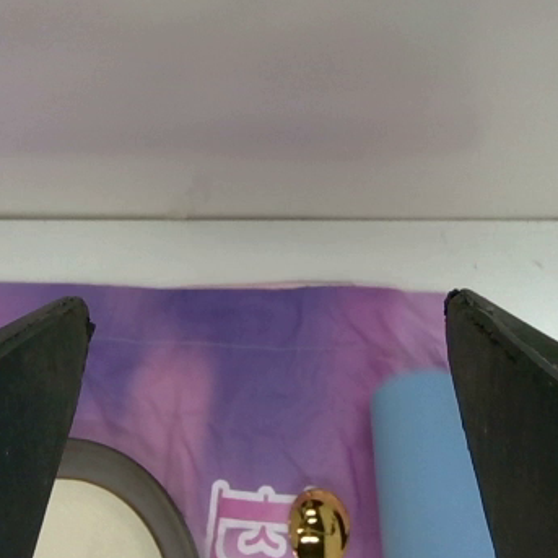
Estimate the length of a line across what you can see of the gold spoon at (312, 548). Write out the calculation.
Actual size ≈ 3.3 cm
Opposite edges: (293, 548), (345, 548)
Apparent size = 345 - 293 = 52 px
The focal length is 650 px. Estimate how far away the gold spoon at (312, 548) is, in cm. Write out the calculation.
Distance = focal length · actual size / apparent size = 650 · 3.3 / 52 = 41.2 cm
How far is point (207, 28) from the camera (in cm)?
33.4
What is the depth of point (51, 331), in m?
0.12
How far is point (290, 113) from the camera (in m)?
0.40
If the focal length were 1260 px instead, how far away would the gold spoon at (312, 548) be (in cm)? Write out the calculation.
Distance = focal length · actual size / apparent size = 1260 · 3.3 / 52 = 80.0 cm
